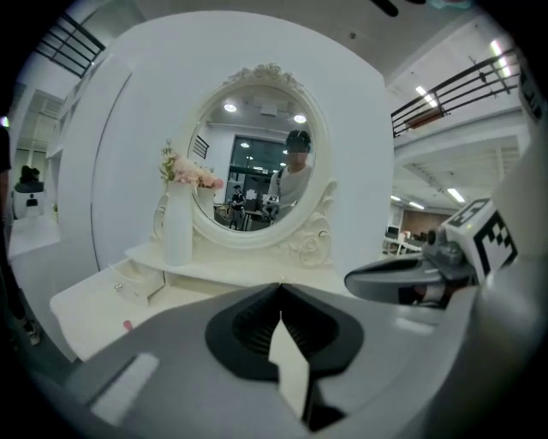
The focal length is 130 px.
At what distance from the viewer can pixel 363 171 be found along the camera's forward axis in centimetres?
44.7

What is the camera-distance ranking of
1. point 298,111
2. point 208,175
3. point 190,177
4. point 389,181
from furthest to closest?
point 389,181, point 298,111, point 208,175, point 190,177

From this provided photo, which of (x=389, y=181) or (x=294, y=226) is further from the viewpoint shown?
(x=389, y=181)

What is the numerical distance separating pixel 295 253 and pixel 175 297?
404mm

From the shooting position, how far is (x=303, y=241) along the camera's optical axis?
0.426 m

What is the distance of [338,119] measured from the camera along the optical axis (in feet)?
1.335

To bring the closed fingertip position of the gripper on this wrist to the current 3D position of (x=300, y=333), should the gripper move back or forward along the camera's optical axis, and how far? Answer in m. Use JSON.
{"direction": "back", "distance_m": 0.036}

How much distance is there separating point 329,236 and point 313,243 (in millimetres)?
63

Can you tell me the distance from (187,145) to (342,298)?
567mm

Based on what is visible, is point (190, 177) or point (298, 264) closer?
point (190, 177)

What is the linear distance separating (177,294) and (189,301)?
2.00 inches

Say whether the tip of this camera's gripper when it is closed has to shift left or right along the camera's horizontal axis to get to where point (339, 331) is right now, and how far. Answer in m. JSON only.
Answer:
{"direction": "right", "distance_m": 0.018}

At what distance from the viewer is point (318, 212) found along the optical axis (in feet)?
1.375

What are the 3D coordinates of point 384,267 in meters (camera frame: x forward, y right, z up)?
(0.136, 0.143, -0.064)

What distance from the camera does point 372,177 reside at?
1.491 feet

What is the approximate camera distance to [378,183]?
0.462 m

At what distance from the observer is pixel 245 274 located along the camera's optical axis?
0.356 meters

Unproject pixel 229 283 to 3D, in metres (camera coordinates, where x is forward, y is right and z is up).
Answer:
(0.317, -0.124, -0.174)

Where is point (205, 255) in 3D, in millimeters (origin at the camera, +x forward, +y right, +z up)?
(409, -243, -129)

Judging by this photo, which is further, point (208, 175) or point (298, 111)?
point (298, 111)

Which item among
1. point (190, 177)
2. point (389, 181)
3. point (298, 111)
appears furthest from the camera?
point (389, 181)

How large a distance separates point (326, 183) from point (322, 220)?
124 mm

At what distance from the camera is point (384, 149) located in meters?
0.447

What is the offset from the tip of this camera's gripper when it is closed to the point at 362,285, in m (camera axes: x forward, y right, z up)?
(0.001, 0.082, -0.016)

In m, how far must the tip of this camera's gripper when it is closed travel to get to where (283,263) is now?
0.339

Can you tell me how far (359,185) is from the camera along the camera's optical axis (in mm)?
451

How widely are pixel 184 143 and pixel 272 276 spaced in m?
0.543
